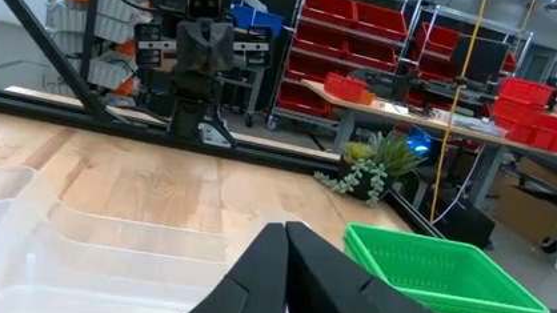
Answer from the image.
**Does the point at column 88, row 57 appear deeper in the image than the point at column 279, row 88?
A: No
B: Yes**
A

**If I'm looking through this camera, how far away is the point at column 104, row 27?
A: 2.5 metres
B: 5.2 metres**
A

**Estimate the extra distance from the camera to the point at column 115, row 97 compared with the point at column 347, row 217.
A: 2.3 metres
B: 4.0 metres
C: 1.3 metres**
A

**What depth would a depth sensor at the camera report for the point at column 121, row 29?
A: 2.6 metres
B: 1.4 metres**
A

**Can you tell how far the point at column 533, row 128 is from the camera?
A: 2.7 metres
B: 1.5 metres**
A

